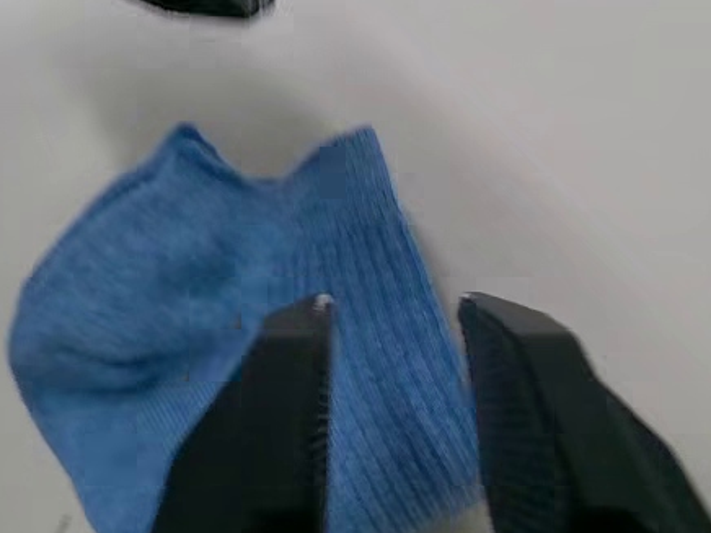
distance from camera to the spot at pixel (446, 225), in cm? 17.6
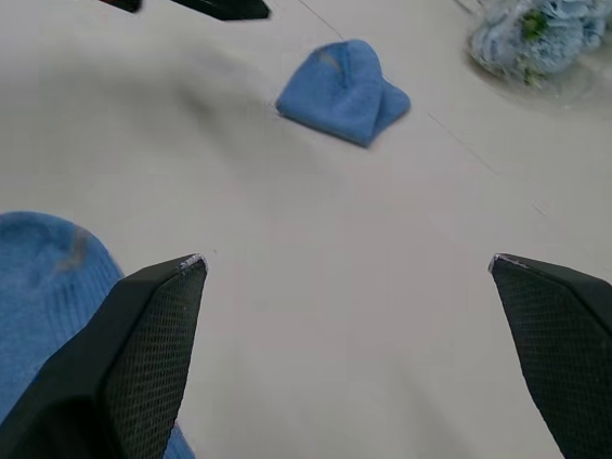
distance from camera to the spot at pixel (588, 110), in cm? 41.2
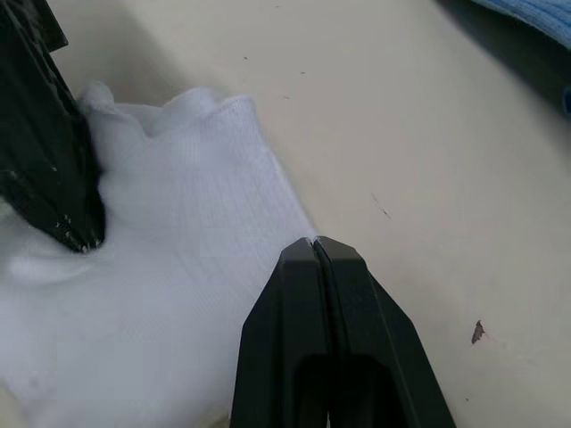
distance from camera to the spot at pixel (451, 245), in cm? 11.3
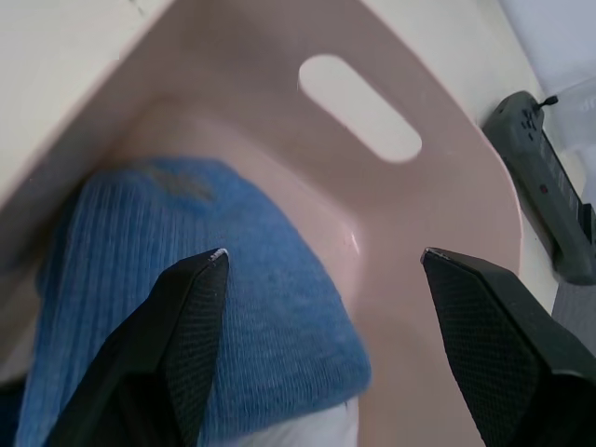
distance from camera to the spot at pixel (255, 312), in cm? 11.5
